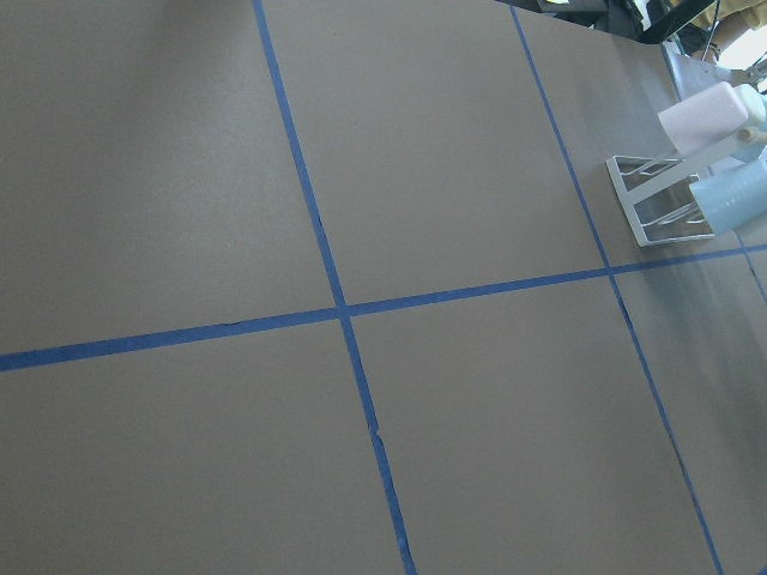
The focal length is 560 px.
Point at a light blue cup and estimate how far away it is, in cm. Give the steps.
Position in the image: (731, 198)
Endpoints: (727, 171), (745, 221)
Apparent size = sqrt((745 - 727)**2 + (221 - 171)**2) = 53 px
Actual size ~ 6.4 cm
Depth = focal length * actual size / apparent size = 560 * 6.4 / 53 = 67.6 cm
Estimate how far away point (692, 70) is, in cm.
107.3
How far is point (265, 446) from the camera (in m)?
0.395
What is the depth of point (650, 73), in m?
0.963
